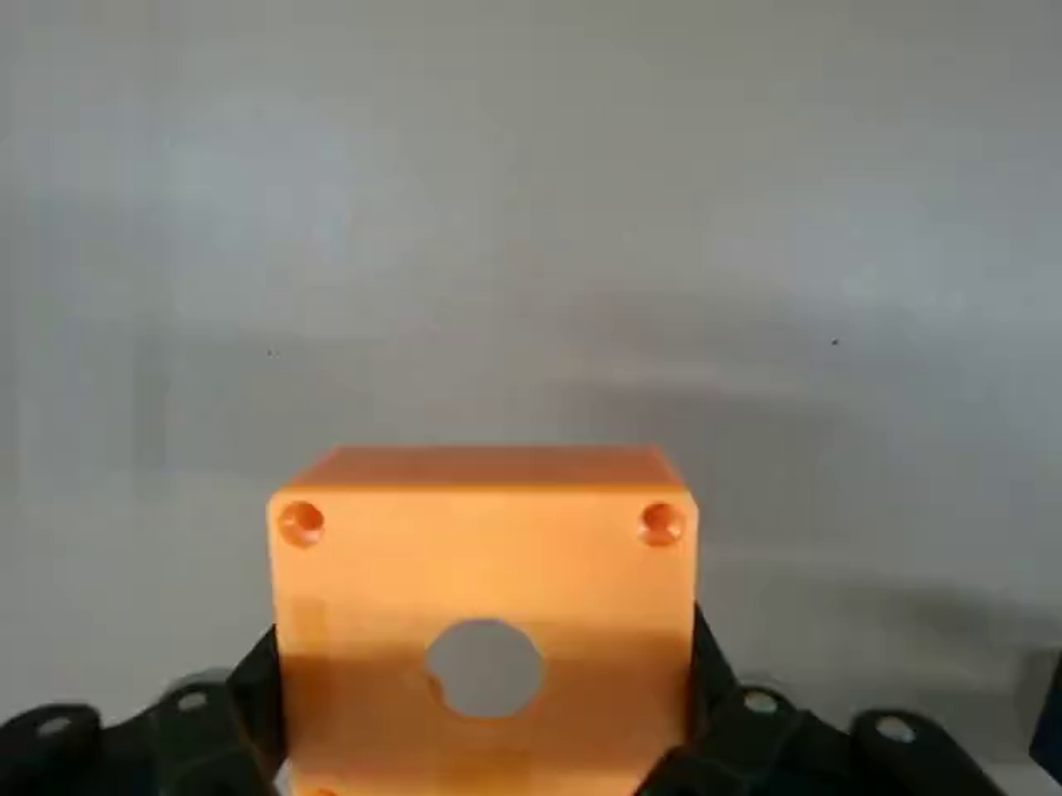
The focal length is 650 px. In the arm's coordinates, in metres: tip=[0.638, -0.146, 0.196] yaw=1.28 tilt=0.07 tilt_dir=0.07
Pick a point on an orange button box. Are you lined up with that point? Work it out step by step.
Orange button box: pixel (483, 614)
Going straight down, the gripper lands at: (499, 615)
Gap right in the image ~ -0.001 m
Gap up in the image ~ 0.021 m
Image right, in the arm's axes = (cos(yaw), sin(yaw)) = (cos(1.28), sin(1.28)) = (0.287, 0.958)
Image up, in the arm's axes = (-sin(yaw), cos(yaw)) = (-0.958, 0.287)
Move = gap right * image right + gap up * image up = -0.001 * (0.287, 0.958) + 0.021 * (-0.958, 0.287) = (-0.020, 0.005) m
Goal = tip + move = (0.638, -0.146) + (-0.020, 0.005) = (0.618, -0.141) m
Length of the move = sqrt((-0.020)**2 + 0.005**2) = 0.021 m
Lined up (within 0.02 m)? 0.021 >= 0.02, so no
